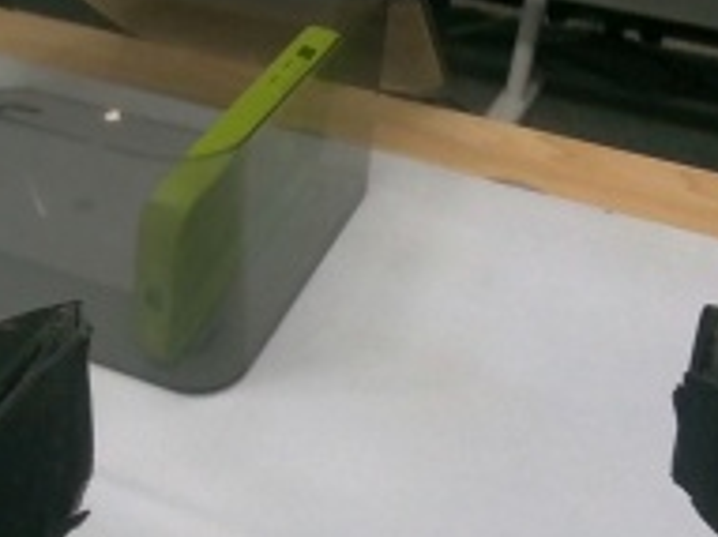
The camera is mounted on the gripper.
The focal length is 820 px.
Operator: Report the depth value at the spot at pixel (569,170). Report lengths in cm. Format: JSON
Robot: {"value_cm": 46.4}
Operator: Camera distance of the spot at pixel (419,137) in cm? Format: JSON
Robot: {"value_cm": 48.1}
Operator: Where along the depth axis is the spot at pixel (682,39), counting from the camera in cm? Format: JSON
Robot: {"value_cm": 210.1}
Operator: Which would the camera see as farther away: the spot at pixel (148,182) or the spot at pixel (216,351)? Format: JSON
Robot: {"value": "spot at pixel (216,351)"}
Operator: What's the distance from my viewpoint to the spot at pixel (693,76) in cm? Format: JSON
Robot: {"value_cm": 204.3}
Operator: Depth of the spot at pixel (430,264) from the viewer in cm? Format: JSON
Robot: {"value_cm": 35.6}
